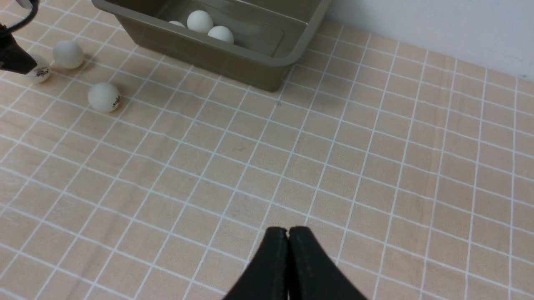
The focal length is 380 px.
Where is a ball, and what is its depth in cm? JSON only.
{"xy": [103, 96], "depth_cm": 49.9}
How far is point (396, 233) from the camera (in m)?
0.458
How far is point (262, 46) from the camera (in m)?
0.610
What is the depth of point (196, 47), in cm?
52.0
